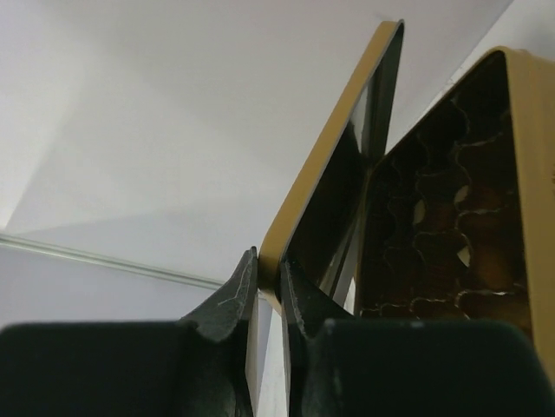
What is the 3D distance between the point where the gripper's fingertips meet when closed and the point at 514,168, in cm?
12.7

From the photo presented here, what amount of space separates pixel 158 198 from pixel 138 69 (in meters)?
0.335

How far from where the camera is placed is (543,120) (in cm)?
15.7

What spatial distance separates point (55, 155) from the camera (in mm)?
624

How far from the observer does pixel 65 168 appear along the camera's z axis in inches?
25.96

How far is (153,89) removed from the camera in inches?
17.44

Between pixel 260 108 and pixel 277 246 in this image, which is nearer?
pixel 277 246

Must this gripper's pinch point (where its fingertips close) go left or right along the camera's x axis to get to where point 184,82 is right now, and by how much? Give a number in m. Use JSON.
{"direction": "left", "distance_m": 0.114}

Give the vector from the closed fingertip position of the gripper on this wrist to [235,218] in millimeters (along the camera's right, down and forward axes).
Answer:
(-85, -1, 581)

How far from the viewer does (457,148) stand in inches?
8.41

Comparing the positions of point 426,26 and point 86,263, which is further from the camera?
point 86,263

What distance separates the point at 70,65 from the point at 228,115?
209 millimetres

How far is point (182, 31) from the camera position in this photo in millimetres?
363

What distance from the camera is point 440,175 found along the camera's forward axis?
22.5 centimetres

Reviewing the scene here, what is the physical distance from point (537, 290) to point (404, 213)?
13.4 cm

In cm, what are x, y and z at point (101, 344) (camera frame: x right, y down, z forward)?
(-1.7, 1.3, 3.3)

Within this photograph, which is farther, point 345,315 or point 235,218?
point 235,218

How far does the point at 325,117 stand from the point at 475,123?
0.825 ft

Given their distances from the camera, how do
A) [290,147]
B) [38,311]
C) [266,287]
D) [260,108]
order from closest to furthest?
1. [266,287]
2. [260,108]
3. [290,147]
4. [38,311]

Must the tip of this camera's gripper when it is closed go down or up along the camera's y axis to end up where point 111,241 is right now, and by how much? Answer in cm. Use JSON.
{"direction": "down", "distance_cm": 7.4}

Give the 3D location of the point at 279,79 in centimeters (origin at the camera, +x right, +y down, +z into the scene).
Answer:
(0.4, -15.2, 39.7)

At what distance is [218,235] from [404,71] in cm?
57.9

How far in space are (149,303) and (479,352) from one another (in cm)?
117.7

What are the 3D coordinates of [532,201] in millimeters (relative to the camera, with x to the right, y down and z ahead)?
(109, -3, 142)

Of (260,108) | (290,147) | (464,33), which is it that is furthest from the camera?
(290,147)

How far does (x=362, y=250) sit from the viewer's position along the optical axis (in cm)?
30.8

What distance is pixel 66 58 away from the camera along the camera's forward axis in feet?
1.381
